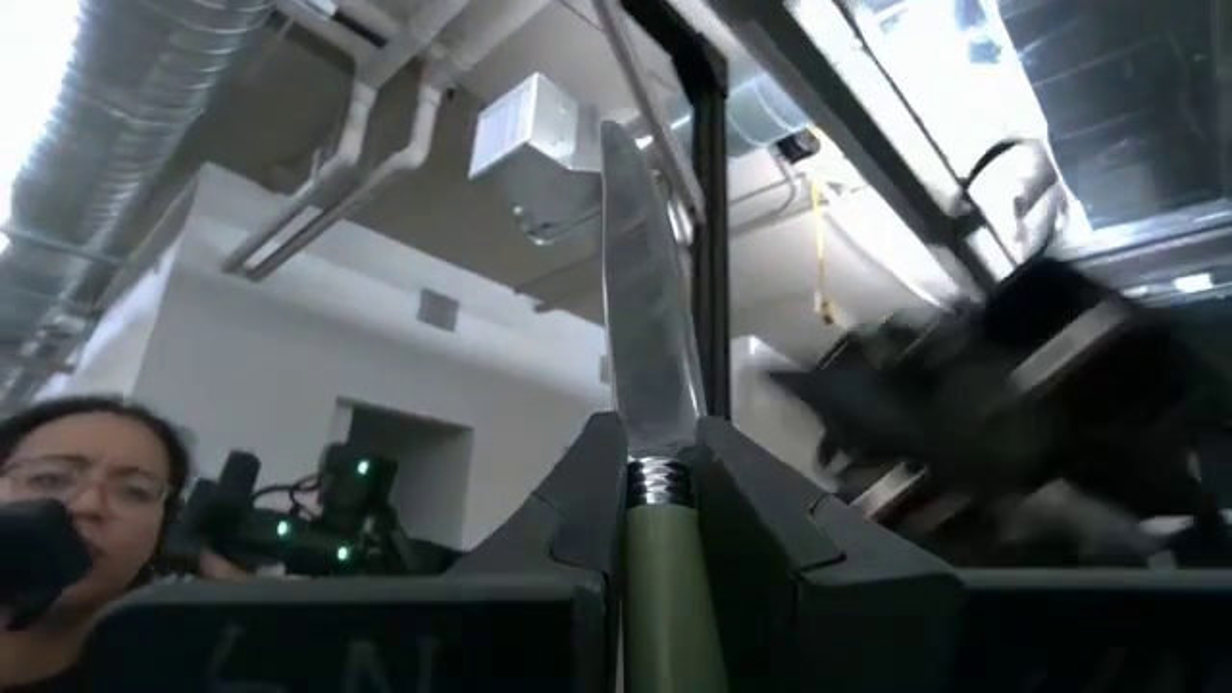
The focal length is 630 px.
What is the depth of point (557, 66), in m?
2.56
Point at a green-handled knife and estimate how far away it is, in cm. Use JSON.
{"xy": [674, 655], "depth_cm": 7.6}
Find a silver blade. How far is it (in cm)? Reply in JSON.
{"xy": [651, 345], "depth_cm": 11.6}
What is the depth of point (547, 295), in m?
4.50
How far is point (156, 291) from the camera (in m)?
3.15
